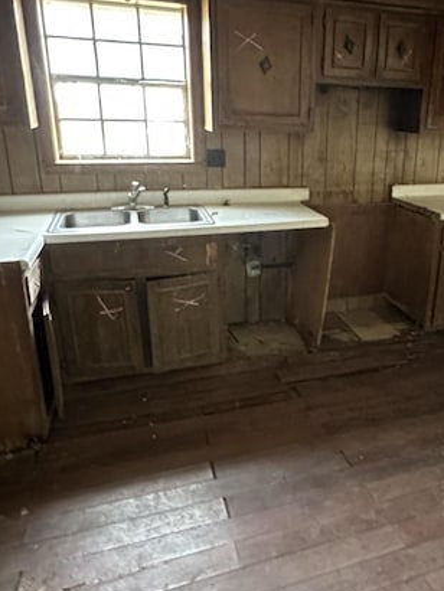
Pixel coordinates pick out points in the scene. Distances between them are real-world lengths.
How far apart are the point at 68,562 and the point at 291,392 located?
1.31m

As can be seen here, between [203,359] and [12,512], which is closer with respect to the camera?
[12,512]

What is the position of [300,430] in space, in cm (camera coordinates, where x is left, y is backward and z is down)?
(-40, -245, 65)

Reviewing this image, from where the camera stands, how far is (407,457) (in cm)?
221

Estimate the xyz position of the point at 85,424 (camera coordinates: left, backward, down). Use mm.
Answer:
(627, -2645, 620)

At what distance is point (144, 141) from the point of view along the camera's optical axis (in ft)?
10.4

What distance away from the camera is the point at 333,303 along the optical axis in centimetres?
377

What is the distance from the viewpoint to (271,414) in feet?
8.50

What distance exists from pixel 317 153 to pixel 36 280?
1946 millimetres

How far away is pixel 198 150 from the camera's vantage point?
126 inches

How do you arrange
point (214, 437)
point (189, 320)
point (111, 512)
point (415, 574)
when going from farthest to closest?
point (189, 320) → point (214, 437) → point (111, 512) → point (415, 574)

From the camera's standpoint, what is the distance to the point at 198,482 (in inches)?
86.2

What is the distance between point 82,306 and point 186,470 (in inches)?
41.0

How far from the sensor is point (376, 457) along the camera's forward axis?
2.23 meters

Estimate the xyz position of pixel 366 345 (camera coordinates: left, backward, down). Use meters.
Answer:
(-0.98, -3.23, 0.33)

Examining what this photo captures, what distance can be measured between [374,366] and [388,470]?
91 centimetres

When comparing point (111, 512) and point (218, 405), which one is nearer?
point (111, 512)

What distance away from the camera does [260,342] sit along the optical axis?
11.0 ft

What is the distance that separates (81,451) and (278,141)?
2.15 metres

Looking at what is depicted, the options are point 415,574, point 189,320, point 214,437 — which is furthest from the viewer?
point 189,320

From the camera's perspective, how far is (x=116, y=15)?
117 inches

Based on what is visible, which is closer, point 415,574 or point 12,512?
point 415,574

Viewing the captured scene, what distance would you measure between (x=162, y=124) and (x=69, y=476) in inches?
79.9
